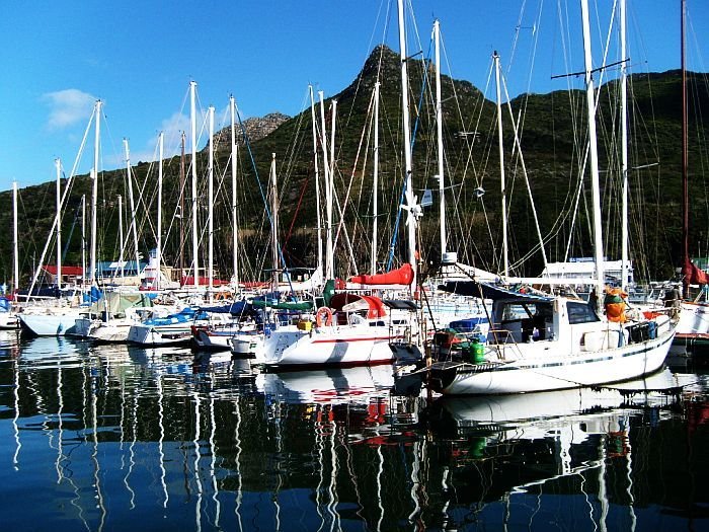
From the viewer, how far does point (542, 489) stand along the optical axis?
441 inches

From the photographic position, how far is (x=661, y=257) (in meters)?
66.9

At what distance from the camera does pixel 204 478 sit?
39.5 feet

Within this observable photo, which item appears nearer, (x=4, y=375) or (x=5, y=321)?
(x=4, y=375)

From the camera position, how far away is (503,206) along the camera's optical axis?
3522 cm

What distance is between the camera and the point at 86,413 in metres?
18.7

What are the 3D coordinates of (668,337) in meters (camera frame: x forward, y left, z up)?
(23.95, -10.35, -2.37)

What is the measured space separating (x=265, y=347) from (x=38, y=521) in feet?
59.5

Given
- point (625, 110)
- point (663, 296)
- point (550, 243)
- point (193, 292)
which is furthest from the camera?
point (550, 243)

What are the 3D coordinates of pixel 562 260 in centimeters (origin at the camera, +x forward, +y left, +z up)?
(6738, -1927, 47)

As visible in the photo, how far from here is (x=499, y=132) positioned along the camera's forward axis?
128 ft

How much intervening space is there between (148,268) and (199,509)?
2239 inches

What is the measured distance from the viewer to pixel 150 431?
16266 mm

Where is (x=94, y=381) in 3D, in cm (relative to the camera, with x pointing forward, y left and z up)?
(2514, 898, -399)

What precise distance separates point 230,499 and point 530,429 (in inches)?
287

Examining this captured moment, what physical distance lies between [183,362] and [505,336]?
16430mm

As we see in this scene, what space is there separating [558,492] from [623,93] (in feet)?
79.2

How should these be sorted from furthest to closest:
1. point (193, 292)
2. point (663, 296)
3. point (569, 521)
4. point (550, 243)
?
1. point (550, 243)
2. point (193, 292)
3. point (663, 296)
4. point (569, 521)

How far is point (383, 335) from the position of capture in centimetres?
2861

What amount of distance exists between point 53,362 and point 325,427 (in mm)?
19924

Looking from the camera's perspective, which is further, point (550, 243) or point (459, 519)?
point (550, 243)

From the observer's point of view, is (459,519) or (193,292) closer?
(459,519)

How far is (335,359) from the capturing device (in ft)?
91.2
